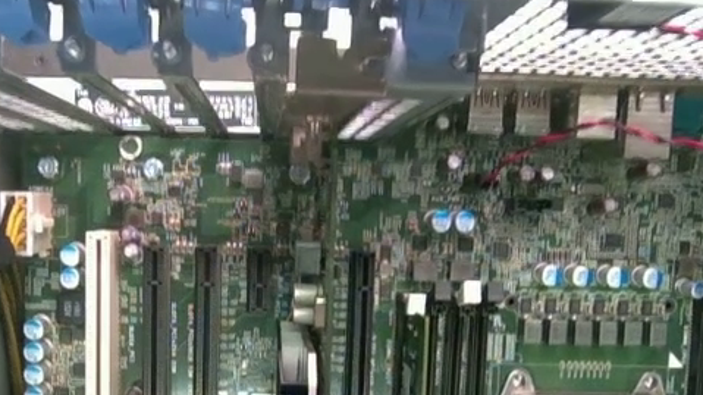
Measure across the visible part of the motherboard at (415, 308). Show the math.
Physical span ~ 27.3 cm
Edge pixels: (28, 284), (691, 326)
Span in the image = sqrt((691 - 28)**2 + (326 - 284)**2) = 664 px
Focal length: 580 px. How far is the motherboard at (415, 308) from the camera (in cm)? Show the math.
Depth = focal length * physical span / span in the image = 580 * 27.3 / 664 = 23.8 cm
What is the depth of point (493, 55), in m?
0.173
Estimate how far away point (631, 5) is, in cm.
8.6
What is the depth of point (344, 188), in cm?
23.2
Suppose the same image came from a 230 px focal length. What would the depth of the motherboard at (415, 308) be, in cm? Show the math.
Depth = focal length * physical span / span in the image = 230 * 27.3 / 664 = 9.5 cm
